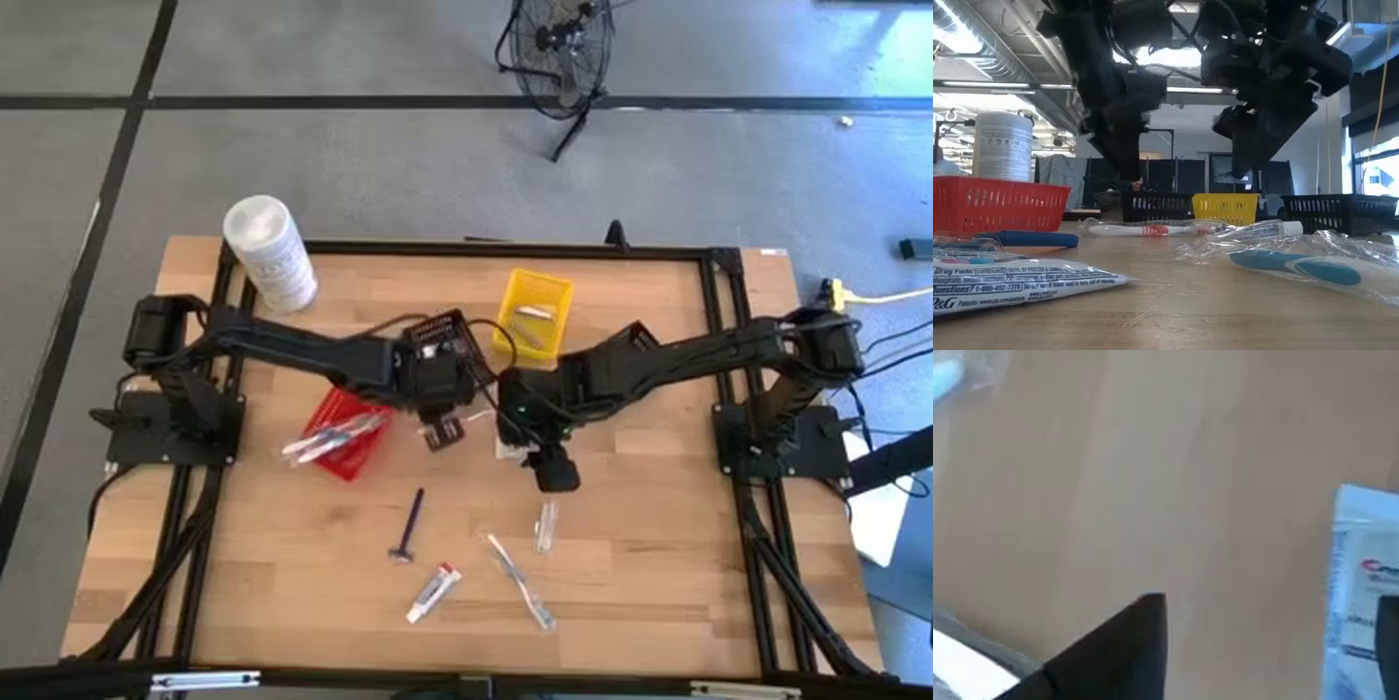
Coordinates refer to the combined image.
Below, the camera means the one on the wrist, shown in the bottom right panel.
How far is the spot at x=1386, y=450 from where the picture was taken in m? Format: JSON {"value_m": 0.169}
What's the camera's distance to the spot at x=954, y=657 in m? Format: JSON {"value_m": 0.188}
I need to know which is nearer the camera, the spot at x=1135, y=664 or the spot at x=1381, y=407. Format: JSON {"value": "spot at x=1135, y=664"}
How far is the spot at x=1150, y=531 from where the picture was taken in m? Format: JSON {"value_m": 0.184}
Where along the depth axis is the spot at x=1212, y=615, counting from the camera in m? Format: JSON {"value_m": 0.179}
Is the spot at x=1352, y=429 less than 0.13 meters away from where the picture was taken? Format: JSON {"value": false}
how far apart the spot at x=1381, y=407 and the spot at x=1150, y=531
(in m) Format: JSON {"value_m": 0.079}
